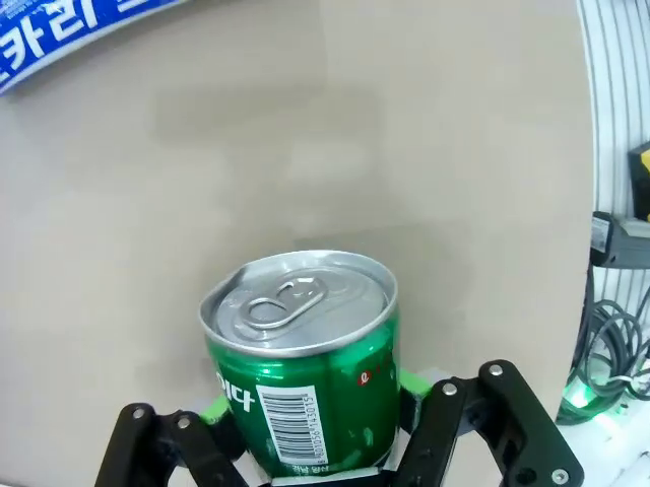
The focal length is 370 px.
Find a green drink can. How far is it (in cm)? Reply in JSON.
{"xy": [301, 324], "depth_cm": 10.0}
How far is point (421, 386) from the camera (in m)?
0.12
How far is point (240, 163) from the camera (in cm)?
12.6
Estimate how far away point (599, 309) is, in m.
0.32
